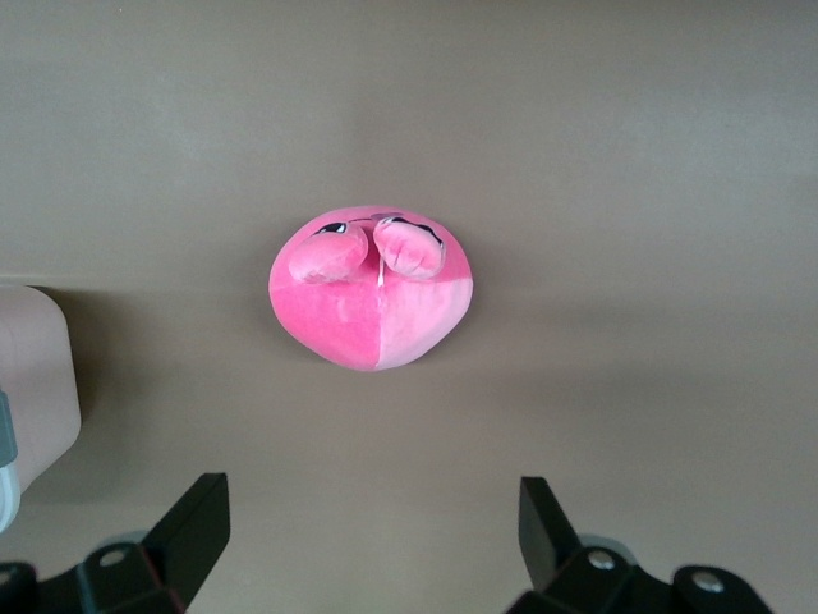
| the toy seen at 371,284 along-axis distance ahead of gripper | 0.232 meters |
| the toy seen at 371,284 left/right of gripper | left |
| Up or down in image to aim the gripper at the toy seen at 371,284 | up |
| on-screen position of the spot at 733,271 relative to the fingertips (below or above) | above |
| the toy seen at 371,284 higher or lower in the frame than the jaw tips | higher |
